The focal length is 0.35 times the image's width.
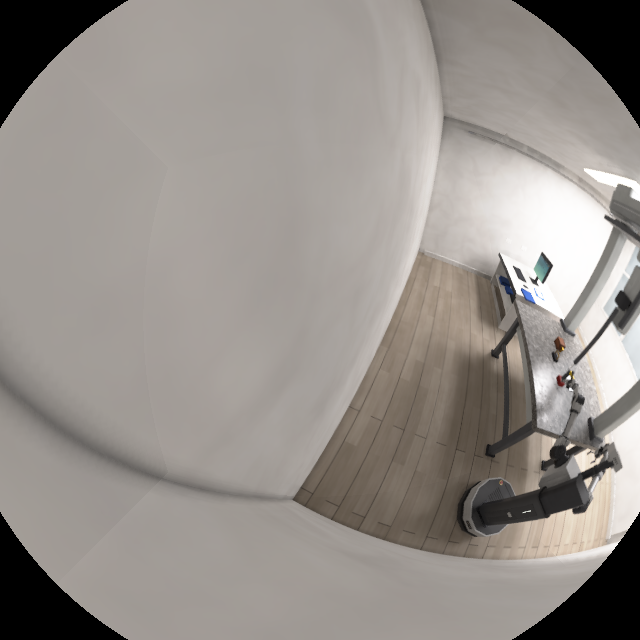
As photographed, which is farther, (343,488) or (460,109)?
(460,109)

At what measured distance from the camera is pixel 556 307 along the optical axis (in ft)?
7.078

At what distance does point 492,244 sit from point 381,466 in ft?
14.971

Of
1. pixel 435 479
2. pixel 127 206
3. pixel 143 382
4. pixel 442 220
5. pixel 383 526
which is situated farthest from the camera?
pixel 442 220

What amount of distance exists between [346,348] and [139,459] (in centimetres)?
76.9

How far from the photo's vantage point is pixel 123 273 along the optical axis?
10.9cm

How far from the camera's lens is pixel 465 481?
1.402 meters

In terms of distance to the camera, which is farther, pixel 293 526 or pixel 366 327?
pixel 366 327

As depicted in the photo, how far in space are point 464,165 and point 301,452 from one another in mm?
4905

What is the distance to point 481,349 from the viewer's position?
2.553 meters

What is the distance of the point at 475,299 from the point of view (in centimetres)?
336.9

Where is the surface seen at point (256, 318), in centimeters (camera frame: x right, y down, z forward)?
(-8.0, -0.2, 27.5)

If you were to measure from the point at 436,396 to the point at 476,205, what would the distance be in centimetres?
374.0

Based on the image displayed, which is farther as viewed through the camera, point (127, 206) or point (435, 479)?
point (435, 479)

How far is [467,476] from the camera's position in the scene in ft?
4.703

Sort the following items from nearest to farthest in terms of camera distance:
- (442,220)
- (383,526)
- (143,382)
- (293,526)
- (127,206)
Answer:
(127,206) < (143,382) < (293,526) < (383,526) < (442,220)

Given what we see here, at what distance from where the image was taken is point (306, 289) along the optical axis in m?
0.372

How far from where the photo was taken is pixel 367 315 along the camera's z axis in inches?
40.47

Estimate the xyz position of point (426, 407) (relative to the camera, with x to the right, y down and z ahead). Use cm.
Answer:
(109.7, 90.1, 201.9)

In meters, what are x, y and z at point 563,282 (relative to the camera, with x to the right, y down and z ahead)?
(5.387, -0.830, 2.805)

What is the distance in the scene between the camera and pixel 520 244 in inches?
122.70

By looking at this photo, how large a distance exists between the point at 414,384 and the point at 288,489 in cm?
172.5

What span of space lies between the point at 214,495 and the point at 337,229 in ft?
1.758
